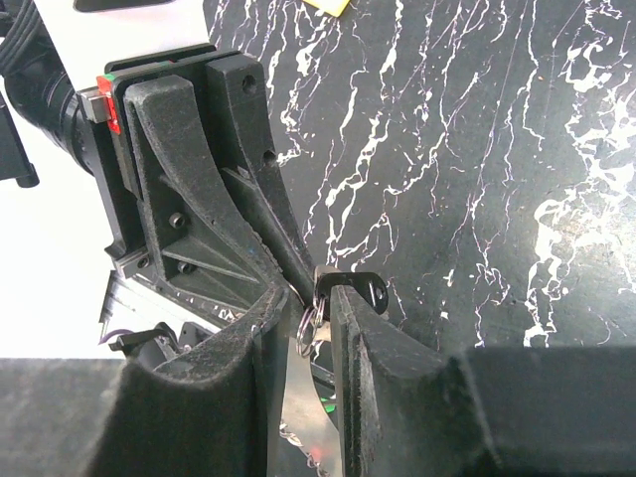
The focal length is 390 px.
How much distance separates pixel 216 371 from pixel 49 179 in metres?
0.63

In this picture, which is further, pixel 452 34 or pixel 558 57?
pixel 452 34

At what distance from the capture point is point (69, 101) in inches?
7.08

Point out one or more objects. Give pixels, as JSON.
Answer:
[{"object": "black-headed key", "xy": [363, 289]}, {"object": "small rings", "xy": [310, 323]}]

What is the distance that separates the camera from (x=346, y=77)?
45.5 cm

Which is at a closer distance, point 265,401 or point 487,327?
point 265,401

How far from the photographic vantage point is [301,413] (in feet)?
0.75

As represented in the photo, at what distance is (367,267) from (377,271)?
0.01 meters

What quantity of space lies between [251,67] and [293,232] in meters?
0.07

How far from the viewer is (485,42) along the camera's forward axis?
14.45 inches

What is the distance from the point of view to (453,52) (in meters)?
0.38

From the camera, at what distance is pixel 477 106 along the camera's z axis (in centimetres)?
36.3

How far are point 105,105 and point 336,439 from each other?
0.689 ft

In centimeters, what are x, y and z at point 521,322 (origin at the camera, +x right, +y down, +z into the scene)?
(16.7, 6.6, 32.0)

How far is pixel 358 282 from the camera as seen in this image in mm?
191

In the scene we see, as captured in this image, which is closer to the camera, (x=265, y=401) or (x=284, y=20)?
(x=265, y=401)

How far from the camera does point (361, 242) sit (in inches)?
16.36

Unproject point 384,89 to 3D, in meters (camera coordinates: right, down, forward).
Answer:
(0.071, -0.165, 0.423)
